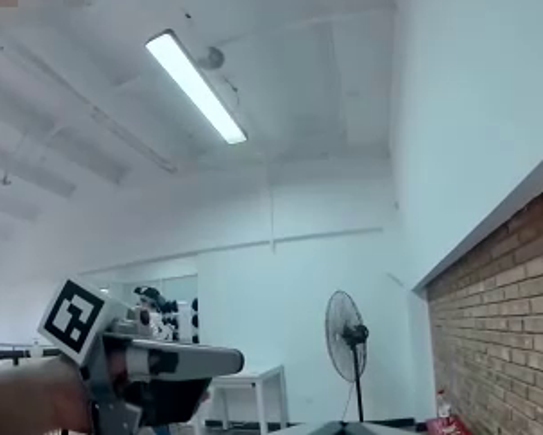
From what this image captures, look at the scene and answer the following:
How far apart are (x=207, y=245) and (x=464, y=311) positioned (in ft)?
9.62

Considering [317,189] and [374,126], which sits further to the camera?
[317,189]

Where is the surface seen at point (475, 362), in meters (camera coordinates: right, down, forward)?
(0.990, 0.679, 0.945)

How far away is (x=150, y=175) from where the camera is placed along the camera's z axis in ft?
13.92

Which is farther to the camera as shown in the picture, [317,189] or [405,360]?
[317,189]

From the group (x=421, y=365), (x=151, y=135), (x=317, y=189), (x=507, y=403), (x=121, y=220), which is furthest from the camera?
(x=121, y=220)

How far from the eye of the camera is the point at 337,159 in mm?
3220

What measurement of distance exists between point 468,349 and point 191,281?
316.2 cm

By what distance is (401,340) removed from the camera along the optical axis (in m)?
2.24

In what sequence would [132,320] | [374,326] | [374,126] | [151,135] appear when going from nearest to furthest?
[132,320] < [374,326] < [374,126] < [151,135]

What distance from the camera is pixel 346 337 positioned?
2.05m

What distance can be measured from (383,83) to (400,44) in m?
0.65

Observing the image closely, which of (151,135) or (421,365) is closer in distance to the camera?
(421,365)

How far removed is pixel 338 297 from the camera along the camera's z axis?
2301 mm

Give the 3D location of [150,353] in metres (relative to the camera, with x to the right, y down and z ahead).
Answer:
(-0.119, 0.118, 0.233)

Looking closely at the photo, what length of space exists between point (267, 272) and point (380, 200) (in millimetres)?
1491

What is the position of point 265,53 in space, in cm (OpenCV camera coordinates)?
(-10.4, -137.7, 227.5)

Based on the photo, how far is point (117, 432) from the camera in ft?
0.66

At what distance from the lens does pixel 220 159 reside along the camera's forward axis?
3816 mm

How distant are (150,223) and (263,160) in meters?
1.81

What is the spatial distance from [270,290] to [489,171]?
8.487 ft

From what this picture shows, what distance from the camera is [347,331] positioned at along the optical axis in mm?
2054

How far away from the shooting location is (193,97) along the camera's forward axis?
221.5cm
